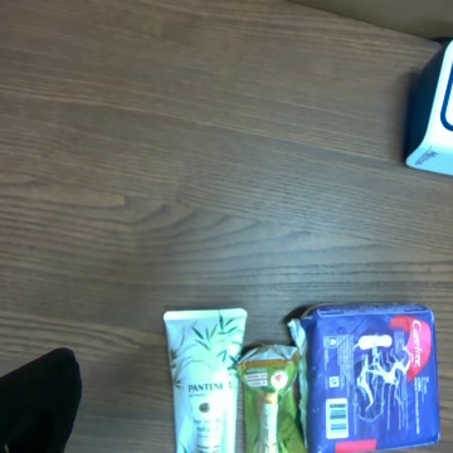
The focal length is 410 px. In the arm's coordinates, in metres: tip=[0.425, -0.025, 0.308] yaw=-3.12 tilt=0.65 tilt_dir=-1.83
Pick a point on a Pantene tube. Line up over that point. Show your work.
Pantene tube: at (205, 331)
Going straight down, the gripper lands at: (219, 312)
Offset right in the image ~ -0.012 m
Offset up in the image ~ -0.017 m
Image right, in the arm's axes = (cos(yaw), sin(yaw)) = (cos(-3.12), sin(-3.12)) = (-1.000, -0.022)
Image up, in the arm's axes = (-sin(yaw), cos(yaw)) = (0.022, -1.000)
Move = offset right * image right + offset up * image up = -0.012 * (-1.000, -0.022) + (-0.017) * (0.022, -1.000) = (0.012, 0.017) m
Target = tip + move = (0.425, -0.025) + (0.012, 0.017) = (0.437, -0.008) m
Distance to move = sqrt(0.012**2 + 0.017**2) = 0.021 m
Lined up to begin with (within 0.02 m)? 0.021 >= 0.02, so no
